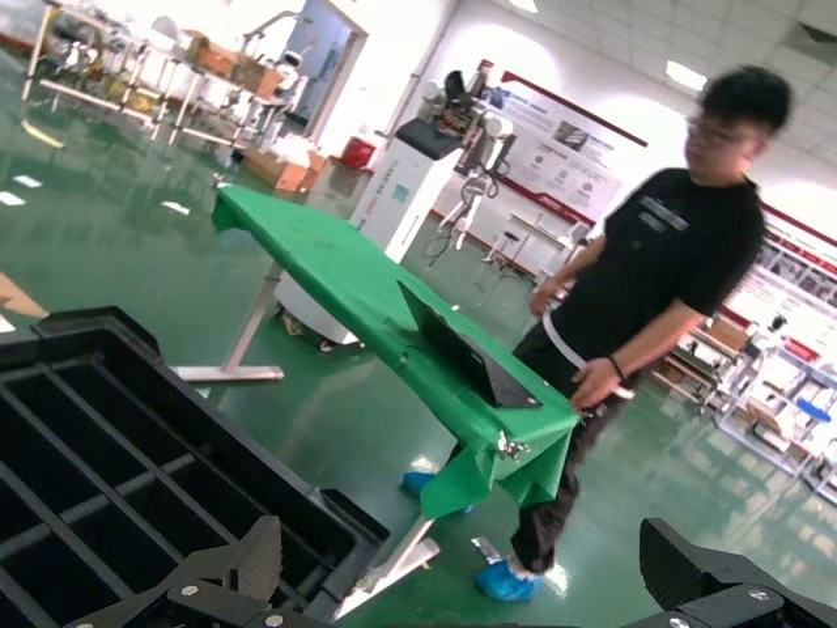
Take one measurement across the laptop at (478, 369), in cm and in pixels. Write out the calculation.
True size ≈ 37.3 cm
Edge pixels: (407, 304), (521, 408)
Apparent size = √((521 - 407)² + (408 - 304)²) = 154 px
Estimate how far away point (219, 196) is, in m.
1.560
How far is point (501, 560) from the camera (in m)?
1.831
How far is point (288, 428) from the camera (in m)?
1.875
